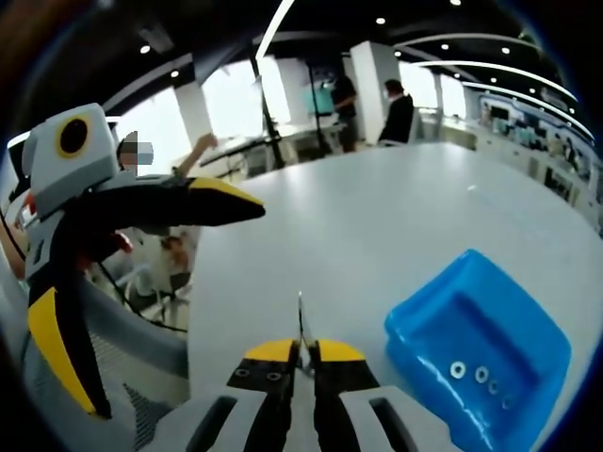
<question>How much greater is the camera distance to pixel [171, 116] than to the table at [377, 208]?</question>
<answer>About 2.34 m</answer>
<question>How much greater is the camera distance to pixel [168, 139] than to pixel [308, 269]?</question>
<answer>About 2.65 m</answer>
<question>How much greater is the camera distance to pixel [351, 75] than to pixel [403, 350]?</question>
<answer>About 2.87 m</answer>
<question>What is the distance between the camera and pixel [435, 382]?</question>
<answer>About 0.08 m</answer>
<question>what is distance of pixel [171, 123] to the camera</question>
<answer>About 2.75 m</answer>
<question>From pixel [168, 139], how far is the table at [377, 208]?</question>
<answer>About 4.27 m</answer>
